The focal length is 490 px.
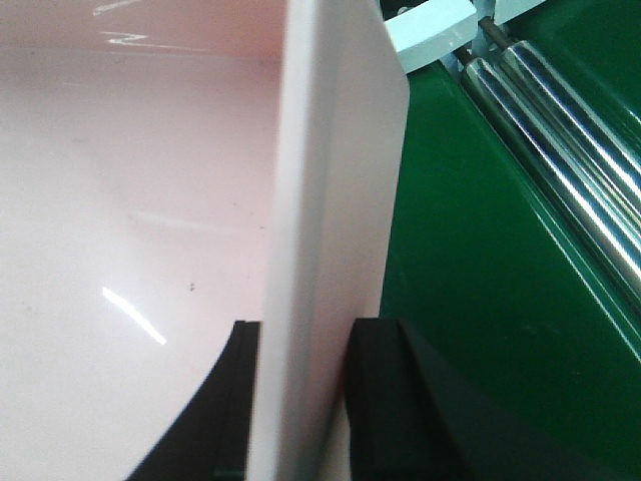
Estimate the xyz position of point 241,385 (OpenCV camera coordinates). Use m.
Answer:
(-0.013, 0.027, 0.081)

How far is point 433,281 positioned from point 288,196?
0.277 m

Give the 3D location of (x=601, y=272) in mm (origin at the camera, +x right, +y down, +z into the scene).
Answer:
(199, 34, 351)

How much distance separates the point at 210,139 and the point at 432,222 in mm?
201

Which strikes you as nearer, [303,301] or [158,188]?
[303,301]

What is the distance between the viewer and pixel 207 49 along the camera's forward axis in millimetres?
199

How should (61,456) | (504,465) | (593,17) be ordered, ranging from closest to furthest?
1. (504,465)
2. (61,456)
3. (593,17)

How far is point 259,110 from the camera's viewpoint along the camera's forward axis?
0.200 m

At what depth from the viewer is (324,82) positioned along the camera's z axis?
9.1 cm

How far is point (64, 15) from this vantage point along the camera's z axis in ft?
0.655

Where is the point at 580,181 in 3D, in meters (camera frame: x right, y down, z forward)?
(0.213, -0.034, 0.407)

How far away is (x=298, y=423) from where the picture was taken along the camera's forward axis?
0.081 meters

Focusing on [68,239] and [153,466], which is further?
[68,239]

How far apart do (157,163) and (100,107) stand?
37 mm

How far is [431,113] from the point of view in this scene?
1.291ft

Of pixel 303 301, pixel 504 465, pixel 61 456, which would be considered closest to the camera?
pixel 504 465

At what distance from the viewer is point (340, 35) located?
9.7cm

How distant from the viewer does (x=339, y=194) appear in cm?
10.5

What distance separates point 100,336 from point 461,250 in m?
0.236

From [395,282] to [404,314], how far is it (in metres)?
0.024

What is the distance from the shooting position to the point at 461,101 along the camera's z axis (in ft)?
1.365

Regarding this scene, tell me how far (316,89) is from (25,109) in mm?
188
